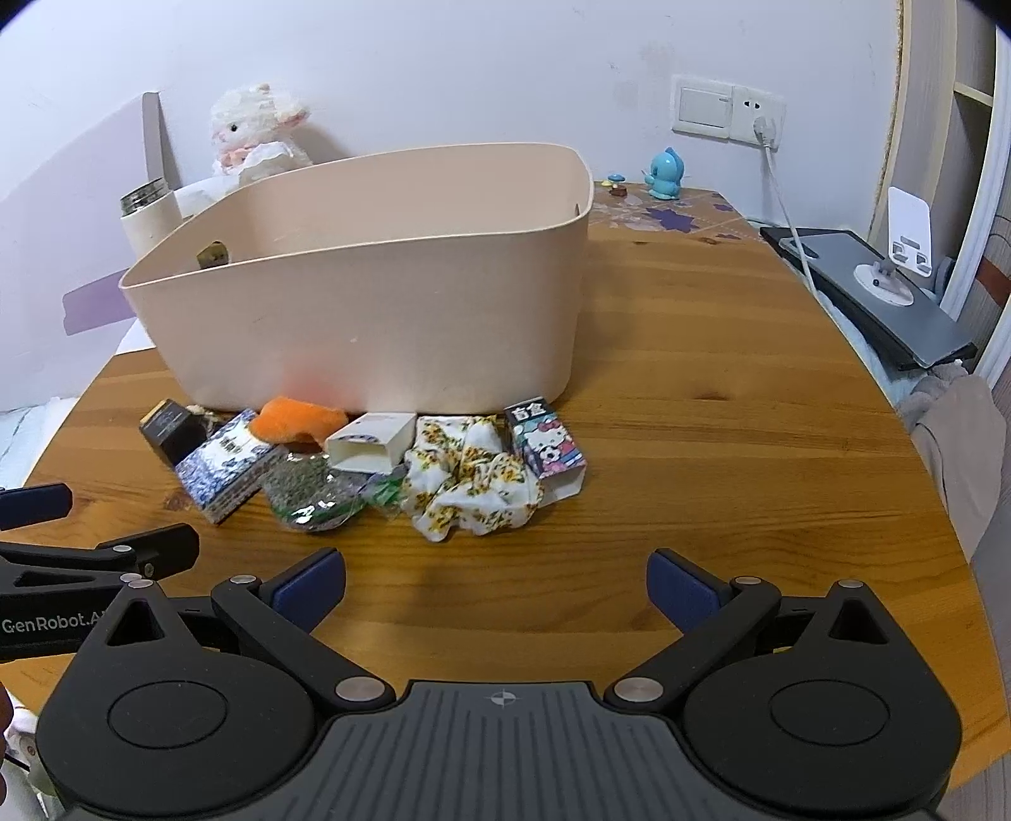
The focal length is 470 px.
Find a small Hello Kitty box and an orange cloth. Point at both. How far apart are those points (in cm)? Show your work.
Small Hello Kitty box: pixel (542, 440), depth ~ 23.0 cm
Orange cloth: pixel (285, 420), depth ~ 23.4 cm
Difference in the image plane ~ 13.6 cm
Depth difference = 23.4 - 23.0 = 0.4 cm
Straight-line distance = sqrt(difference in the image plane**2 + depth difference**2) = sqrt(13.6**2 + 0.4**2) = 13.6 cm
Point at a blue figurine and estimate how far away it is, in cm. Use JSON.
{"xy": [665, 175], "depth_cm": 51.4}
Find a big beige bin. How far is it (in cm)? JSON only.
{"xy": [402, 280], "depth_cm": 19.6}
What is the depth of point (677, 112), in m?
0.505
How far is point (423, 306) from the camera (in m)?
0.207
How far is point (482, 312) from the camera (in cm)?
21.0
